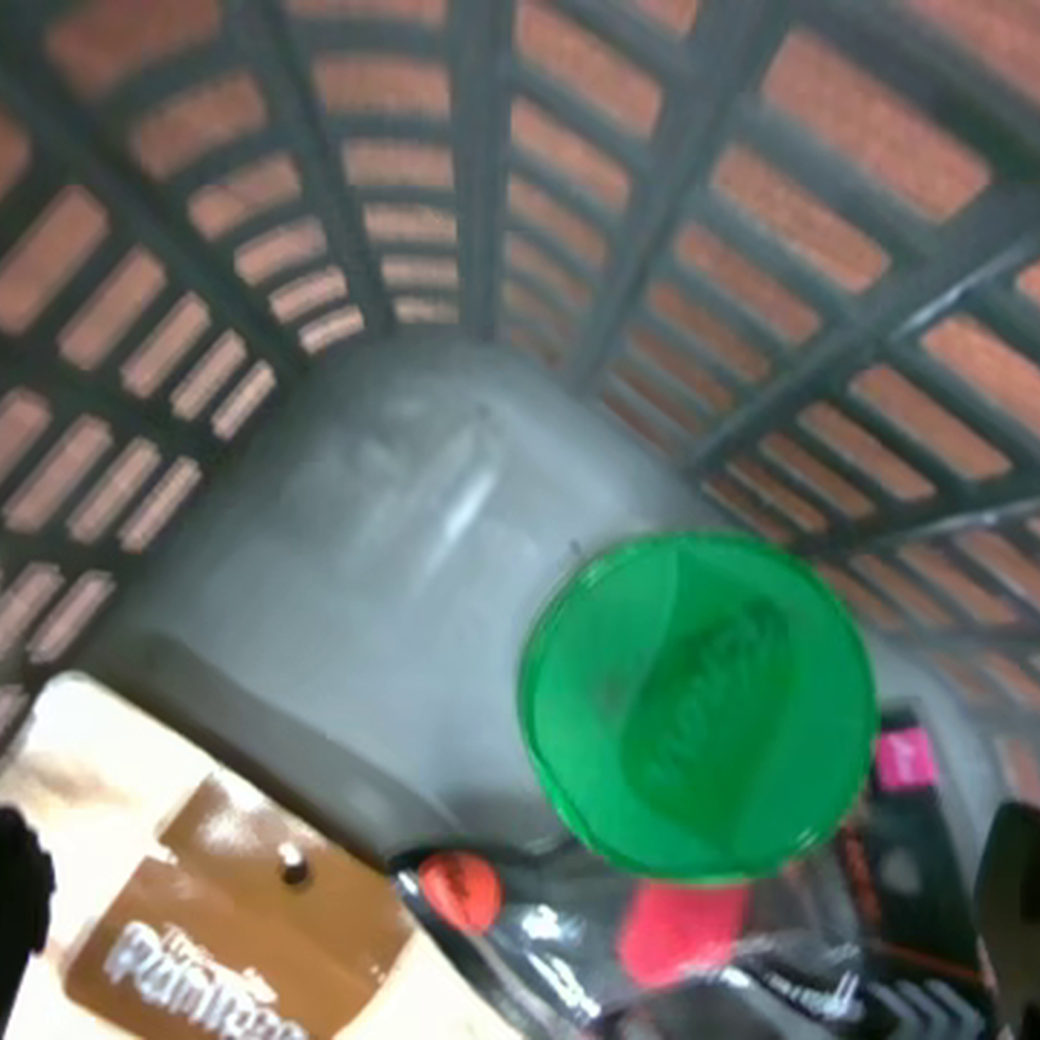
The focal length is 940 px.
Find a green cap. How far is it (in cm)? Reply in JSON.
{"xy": [694, 683], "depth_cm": 17.8}
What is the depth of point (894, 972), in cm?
22.5
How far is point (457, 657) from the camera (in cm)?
26.1
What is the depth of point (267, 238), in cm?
19.2
